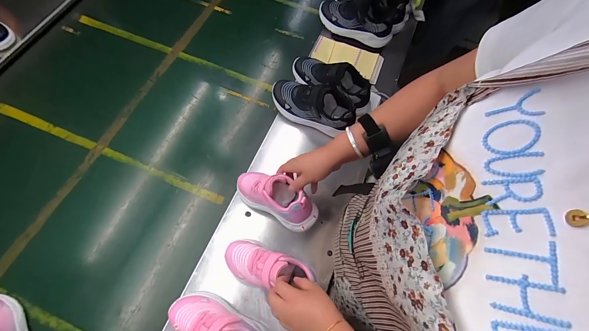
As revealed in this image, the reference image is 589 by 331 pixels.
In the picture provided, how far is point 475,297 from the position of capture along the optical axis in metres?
0.166

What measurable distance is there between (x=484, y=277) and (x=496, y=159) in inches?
3.30

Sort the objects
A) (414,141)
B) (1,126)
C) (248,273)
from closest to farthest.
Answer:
(414,141)
(248,273)
(1,126)

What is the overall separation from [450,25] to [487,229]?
1.484 m

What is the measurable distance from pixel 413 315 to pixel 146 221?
2.096 feet

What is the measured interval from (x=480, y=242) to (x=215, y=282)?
49.4 cm

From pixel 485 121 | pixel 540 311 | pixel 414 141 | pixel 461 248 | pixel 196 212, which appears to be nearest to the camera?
pixel 540 311

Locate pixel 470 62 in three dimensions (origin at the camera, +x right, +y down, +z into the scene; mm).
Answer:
(237, -139, 350)

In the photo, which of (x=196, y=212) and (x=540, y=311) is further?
(x=196, y=212)

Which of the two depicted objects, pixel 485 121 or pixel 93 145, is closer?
pixel 485 121

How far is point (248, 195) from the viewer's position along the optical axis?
55.1cm

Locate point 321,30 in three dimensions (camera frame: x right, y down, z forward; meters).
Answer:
(0.081, -0.412, 0.793)

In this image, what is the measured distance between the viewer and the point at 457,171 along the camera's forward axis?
0.671 feet

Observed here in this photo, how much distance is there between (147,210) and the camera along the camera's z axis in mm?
630

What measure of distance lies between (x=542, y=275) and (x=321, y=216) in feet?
1.858

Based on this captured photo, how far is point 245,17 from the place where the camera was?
83.6cm

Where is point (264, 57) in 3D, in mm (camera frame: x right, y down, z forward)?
(-99, -363, 875)

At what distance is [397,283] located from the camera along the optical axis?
0.699 feet

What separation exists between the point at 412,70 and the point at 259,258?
1393 mm

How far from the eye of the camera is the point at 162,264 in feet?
1.847

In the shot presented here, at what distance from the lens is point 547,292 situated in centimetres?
14.7

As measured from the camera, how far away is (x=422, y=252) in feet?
0.620

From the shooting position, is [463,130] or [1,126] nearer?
[463,130]
